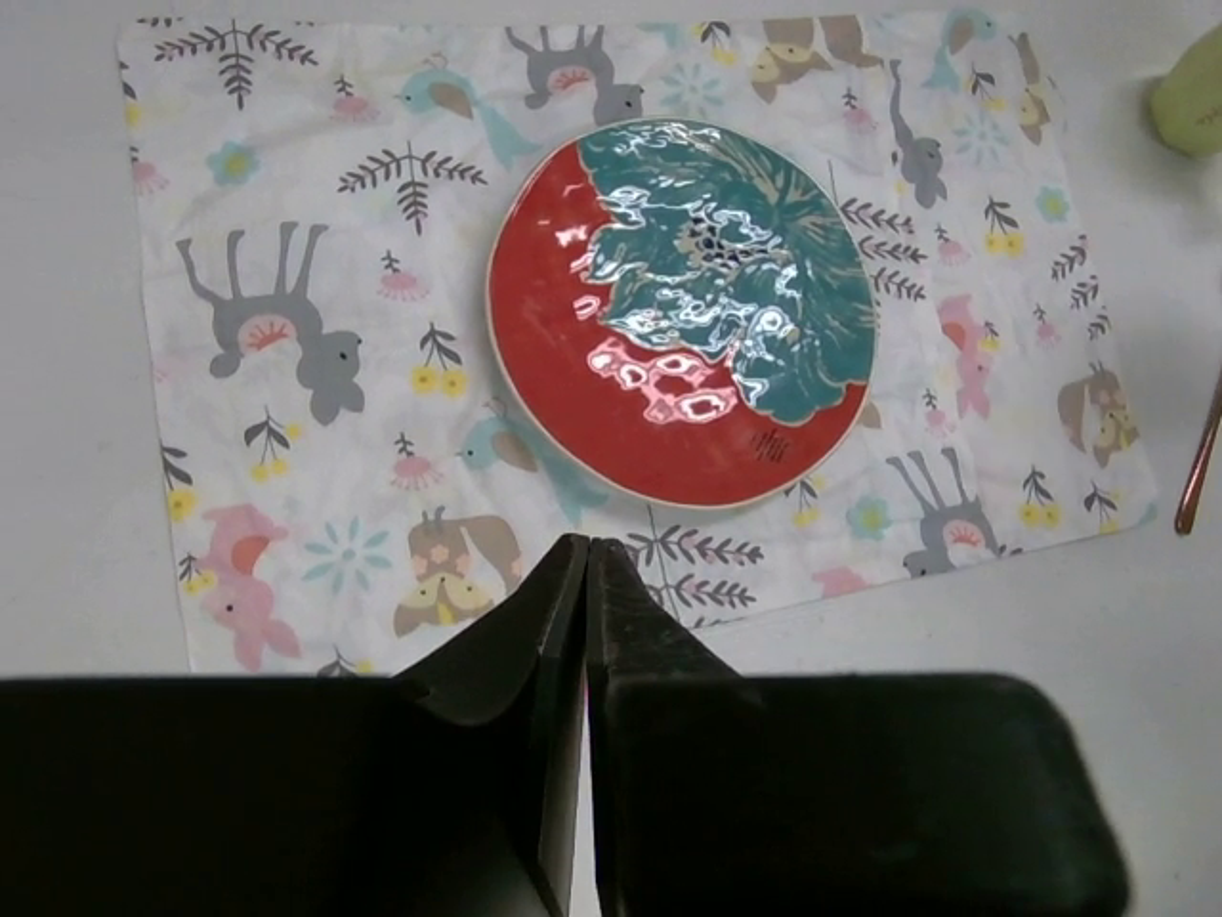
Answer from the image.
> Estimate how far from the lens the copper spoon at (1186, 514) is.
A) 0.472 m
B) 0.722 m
A)
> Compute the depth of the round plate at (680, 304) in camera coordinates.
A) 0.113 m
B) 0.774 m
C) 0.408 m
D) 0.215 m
C)
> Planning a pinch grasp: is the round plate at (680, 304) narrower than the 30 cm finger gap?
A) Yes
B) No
A)
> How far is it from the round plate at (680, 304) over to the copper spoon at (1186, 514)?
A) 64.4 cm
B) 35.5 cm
B)
